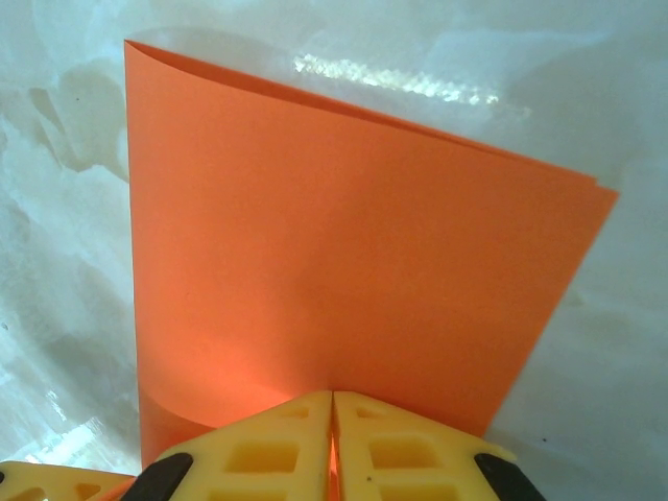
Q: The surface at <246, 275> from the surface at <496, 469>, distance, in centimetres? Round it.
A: It comes to 6cm.
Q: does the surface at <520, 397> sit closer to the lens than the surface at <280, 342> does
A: yes
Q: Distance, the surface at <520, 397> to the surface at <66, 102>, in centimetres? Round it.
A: Straight line: 12cm.
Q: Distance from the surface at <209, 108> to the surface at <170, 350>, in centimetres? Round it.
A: About 7cm.
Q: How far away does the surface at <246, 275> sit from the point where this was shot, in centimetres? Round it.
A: About 9cm from the camera.
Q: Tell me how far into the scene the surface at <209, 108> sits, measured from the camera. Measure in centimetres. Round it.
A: I'd say 8cm.
